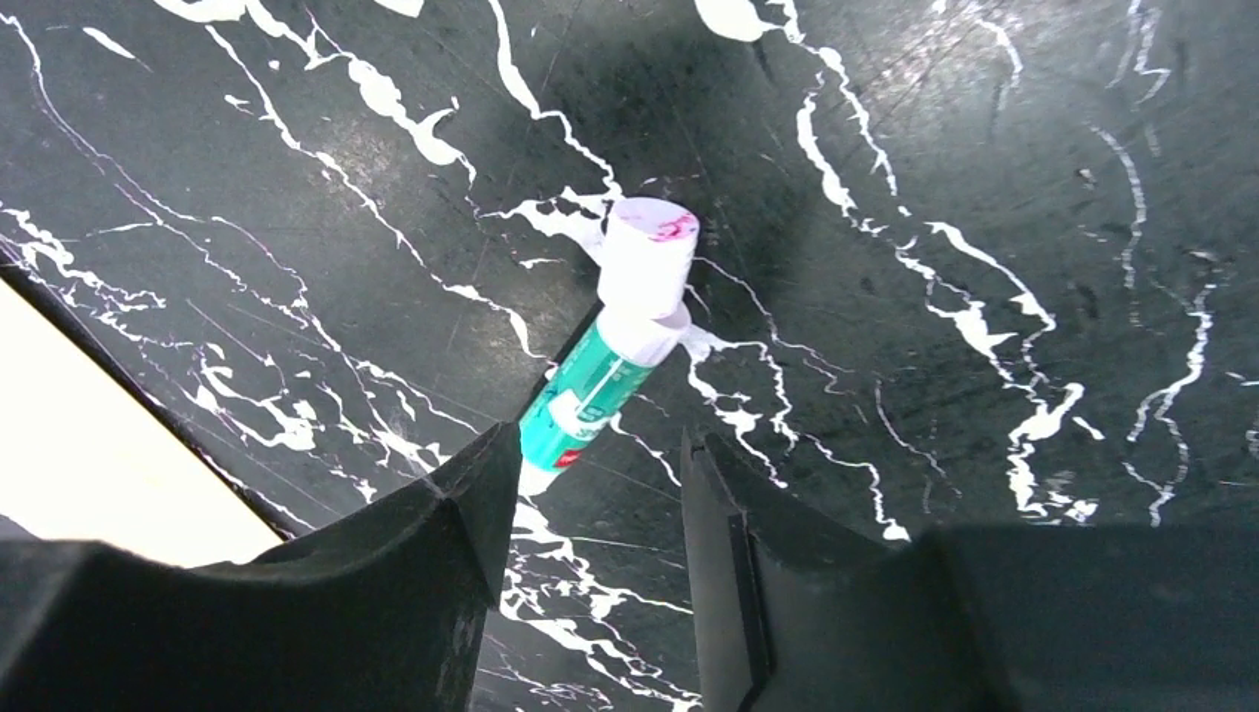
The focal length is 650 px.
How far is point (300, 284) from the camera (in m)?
0.176
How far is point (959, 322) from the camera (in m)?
0.159
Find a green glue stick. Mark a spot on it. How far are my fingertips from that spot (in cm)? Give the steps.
Where the fingertips would meet: pixel (596, 438), depth: about 14.9 cm
Green glue stick: pixel (627, 341), depth: about 15.1 cm
Ahead = object depth - fingertip depth = 15.1 - 14.9 = 0.2 cm
Right of the fingertips: about 0.7 cm
Down from the fingertips: about -2.2 cm
Total distance = sqrt(ahead^2 + right^2 + down^2) = sqrt(0.2^2 + 0.7^2 + (-2.2)^2) = 2.3 cm
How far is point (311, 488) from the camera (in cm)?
22.9
